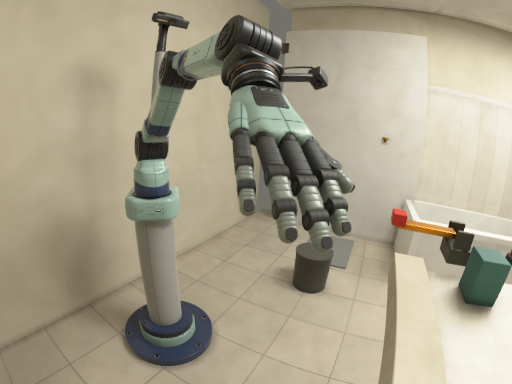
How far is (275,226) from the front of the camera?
2.79 metres

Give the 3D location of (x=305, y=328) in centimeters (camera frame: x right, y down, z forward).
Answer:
(28.4, 78.3, 128.1)

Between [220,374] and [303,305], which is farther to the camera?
[303,305]

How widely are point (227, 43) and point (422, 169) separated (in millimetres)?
2579

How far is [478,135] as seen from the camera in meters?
1.81

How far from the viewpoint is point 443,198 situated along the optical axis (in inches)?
83.51

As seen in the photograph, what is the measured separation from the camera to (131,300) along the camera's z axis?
1.37m

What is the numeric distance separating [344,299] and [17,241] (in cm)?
197.4

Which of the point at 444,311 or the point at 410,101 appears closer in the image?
the point at 444,311

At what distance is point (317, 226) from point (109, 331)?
1.45 metres

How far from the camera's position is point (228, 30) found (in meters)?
0.29

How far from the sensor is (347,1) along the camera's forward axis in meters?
2.04

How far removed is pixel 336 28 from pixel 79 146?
266.7 centimetres

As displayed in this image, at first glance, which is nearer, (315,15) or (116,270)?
(116,270)

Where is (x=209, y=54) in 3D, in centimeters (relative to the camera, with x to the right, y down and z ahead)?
(-7.2, -21.4, 34.8)

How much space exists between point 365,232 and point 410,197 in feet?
2.01

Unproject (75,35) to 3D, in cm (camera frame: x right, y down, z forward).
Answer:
(-93.0, -80.6, 88.3)

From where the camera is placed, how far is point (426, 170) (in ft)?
7.11

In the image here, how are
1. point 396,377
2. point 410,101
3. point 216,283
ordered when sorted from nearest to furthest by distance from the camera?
1. point 396,377
2. point 216,283
3. point 410,101

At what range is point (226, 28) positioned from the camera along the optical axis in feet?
0.95

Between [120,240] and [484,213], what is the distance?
3342 mm

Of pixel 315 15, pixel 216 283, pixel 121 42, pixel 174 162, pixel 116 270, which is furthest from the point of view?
pixel 315 15

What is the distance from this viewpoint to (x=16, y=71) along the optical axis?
0.67 m
